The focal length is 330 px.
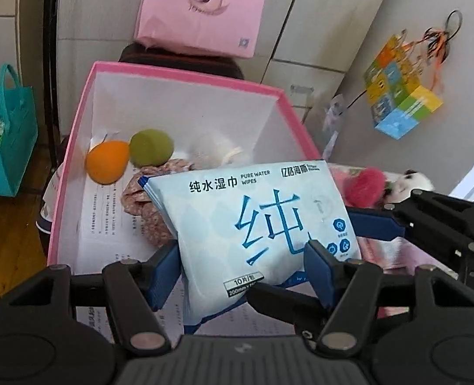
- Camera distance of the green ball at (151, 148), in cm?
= 33
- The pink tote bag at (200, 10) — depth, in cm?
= 73
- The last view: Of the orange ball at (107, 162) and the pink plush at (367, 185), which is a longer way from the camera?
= pink plush
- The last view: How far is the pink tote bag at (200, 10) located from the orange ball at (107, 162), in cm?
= 61
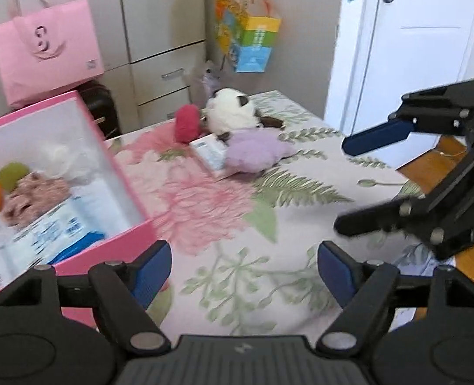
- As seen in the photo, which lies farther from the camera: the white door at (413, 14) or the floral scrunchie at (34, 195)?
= white door
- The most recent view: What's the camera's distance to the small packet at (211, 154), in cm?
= 45
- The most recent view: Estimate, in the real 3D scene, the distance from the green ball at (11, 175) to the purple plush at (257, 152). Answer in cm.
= 35
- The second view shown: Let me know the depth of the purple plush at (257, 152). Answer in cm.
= 41
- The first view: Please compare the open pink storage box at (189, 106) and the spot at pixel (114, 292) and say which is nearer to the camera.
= spot at pixel (114, 292)
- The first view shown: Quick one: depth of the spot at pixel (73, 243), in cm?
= 23
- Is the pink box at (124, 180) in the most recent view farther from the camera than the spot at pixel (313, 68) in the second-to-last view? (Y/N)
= N
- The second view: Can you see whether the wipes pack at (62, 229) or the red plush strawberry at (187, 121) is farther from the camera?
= red plush strawberry
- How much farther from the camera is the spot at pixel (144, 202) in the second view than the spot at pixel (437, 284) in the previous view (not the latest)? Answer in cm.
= 33
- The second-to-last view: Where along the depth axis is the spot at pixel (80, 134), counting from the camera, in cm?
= 24
